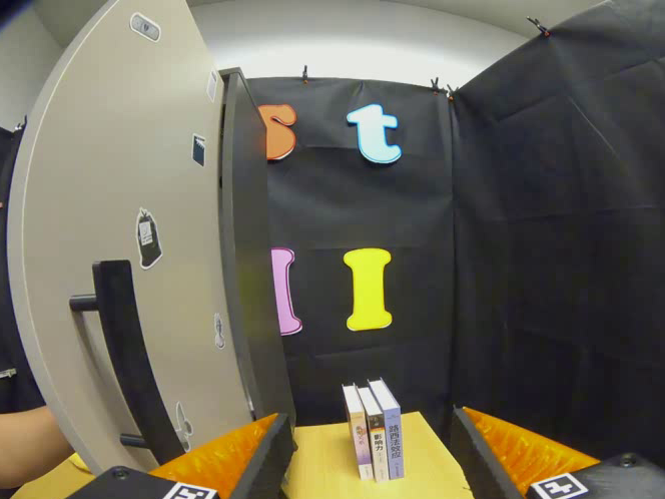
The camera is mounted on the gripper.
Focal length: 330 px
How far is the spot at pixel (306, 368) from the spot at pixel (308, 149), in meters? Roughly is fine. ~0.69 meters
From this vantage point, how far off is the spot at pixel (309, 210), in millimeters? About 852 millimeters from the camera.
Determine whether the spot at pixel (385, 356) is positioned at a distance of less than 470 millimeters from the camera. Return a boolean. false
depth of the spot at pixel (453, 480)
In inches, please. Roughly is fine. I'd say 15 inches.
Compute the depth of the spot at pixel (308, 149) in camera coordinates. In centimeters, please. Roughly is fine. The depth is 85 centimeters.
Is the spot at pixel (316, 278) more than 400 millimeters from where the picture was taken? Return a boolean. true
